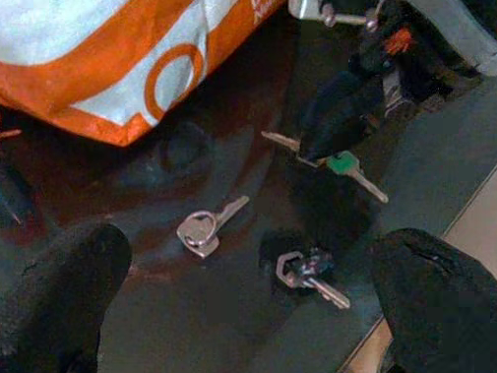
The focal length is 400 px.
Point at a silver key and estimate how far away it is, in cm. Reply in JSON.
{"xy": [204, 229], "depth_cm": 25.0}
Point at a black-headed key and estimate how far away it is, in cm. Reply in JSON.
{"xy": [310, 269], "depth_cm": 22.6}
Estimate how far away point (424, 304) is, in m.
0.079
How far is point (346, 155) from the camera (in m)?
0.275
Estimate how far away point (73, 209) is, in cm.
27.2
